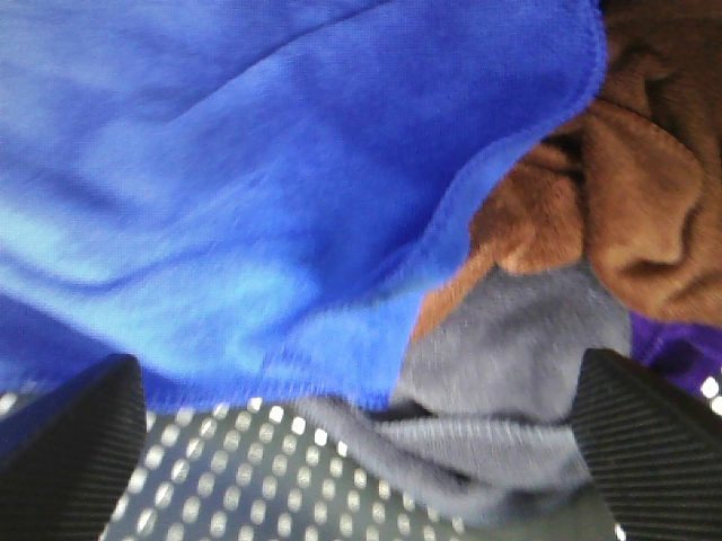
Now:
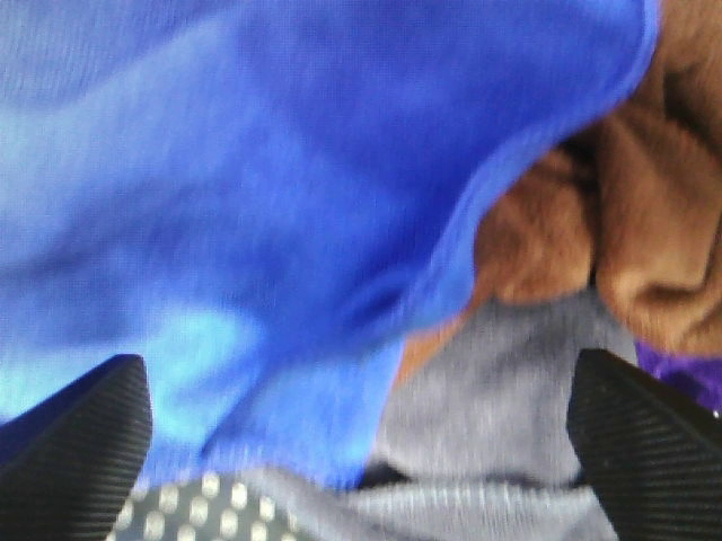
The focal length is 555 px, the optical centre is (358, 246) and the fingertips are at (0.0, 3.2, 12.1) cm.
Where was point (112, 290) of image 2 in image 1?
[204, 254]
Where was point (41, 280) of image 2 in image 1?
[152, 248]
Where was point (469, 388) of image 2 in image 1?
[480, 342]
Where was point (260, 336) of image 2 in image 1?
[313, 293]
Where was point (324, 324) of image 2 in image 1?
[358, 282]
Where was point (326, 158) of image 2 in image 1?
[363, 154]
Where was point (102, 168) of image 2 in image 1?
[196, 165]
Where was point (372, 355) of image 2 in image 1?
[385, 305]
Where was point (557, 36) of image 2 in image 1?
[535, 62]
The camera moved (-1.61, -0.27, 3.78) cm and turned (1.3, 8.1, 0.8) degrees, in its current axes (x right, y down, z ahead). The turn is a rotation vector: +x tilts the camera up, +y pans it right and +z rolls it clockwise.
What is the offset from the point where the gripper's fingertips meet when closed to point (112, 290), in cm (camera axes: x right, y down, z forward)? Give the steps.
Same point in image 1: (204, 254)
Lens distortion: small, but the shift is too small to rely on once the turn is undone
Depth ≈ 14.1 cm
Right of the camera = (x - centre x) * depth / focal length = (112 - 358) * 14.1 / 555 = -6.2 cm
Down from the camera = (y - centre y) * depth / focal length = (290 - 246) * 14.1 / 555 = 1.1 cm
Offset = (right, down, depth) - fingertips = (-6.2, 1.1, 14.1) - (0.0, 3.2, 12.1) = (-6.2, -2.1, 2.0) cm
Would the fingertips close on that exact spot? no
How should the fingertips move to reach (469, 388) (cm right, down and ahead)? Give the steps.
Same point in image 1: (480, 342)
Lens distortion: small
Without the rotation = (480, 342) rotated by (-1.3, -8.1, -0.8) degrees = (401, 352)
Shift in x = 401 - 469 = -68 px
Pixels from centre = 401 - 358 = 43 px
Depth = (focal length * move right - pixels from centre * move ahead) / shift = (555 * (-1.61) - 43 * 3.78) / (-68) = (-893.55 - 162.54) / (-68) = -1056.09 / (-68) = 15.5 cm
Right of the camera = (x - centre x) * depth / focal length = (469 - 358) * 15.5 / 555 = 3.1 cm
Down from the camera = (y - centre y) * depth / focal length = (388 - 246) * 15.5 / 555 = 4.0 cm
Offset = (right, down, depth) - fingertips = (3.1, 4.0, 15.5) - (0.0, 3.2, 12.1) = (3.1, 0.8, 3.4) cm
Would the fingertips close on that exact spot? no
